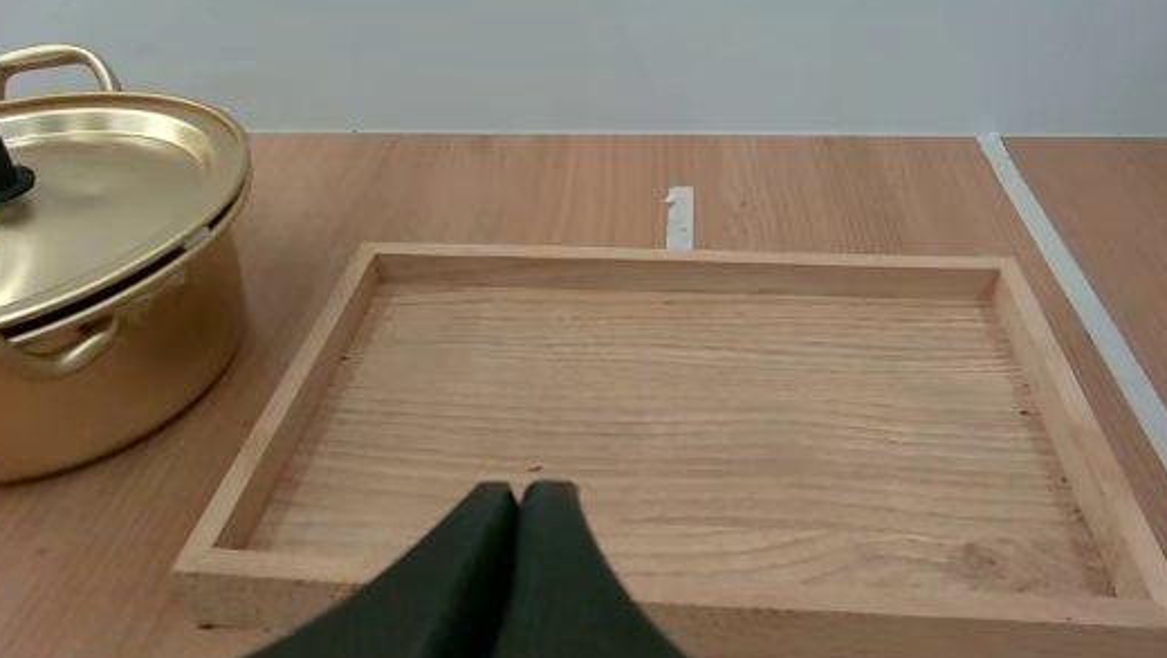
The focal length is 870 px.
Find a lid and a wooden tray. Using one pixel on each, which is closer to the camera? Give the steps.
Lid: pixel (108, 180), depth ≈ 30.5 cm
Wooden tray: pixel (842, 461), depth ≈ 27.5 cm
Comparison: 27.5 < 30.5
Answer: wooden tray
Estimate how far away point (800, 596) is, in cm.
22.0
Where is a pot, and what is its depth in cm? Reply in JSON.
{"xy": [72, 308], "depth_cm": 25.0}
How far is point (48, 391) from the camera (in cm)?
26.0
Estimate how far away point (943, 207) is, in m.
0.410
